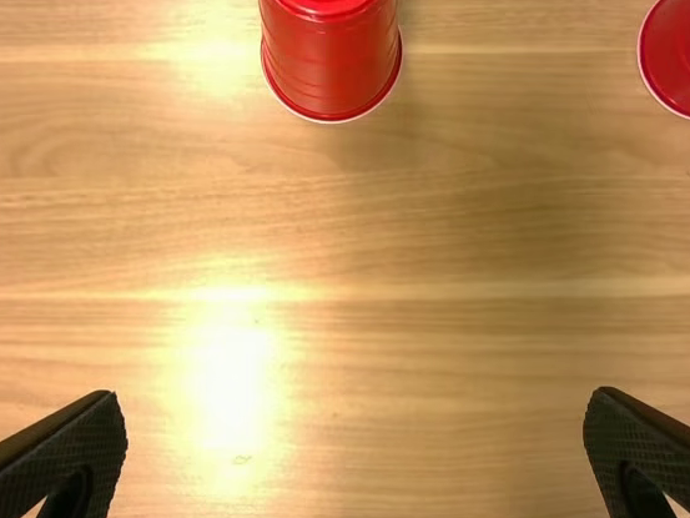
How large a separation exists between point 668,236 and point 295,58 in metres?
0.273

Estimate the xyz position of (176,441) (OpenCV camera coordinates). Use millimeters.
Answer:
(-112, 122, 327)

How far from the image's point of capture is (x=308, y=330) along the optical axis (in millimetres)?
327

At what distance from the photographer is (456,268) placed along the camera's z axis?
32.8 centimetres

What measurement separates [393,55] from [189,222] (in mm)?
171

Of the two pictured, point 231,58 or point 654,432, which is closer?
point 654,432

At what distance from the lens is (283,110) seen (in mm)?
326

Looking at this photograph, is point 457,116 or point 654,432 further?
point 457,116

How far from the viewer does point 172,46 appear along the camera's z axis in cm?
32.5

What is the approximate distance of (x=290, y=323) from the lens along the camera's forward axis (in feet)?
1.073

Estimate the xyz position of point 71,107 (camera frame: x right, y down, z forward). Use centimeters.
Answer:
(-18.3, -10.1, 32.5)

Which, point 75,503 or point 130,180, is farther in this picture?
point 130,180

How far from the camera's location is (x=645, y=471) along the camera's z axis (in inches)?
2.61

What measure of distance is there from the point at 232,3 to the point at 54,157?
158 millimetres

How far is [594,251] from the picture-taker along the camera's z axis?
32.8 centimetres

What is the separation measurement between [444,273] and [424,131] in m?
0.097

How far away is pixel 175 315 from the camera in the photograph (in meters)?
0.326

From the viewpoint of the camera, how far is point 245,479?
0.328 metres

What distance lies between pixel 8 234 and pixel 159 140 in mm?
119

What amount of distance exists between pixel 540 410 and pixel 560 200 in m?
0.143

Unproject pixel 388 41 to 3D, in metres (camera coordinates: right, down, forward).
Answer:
(0.024, -0.121, 0.270)
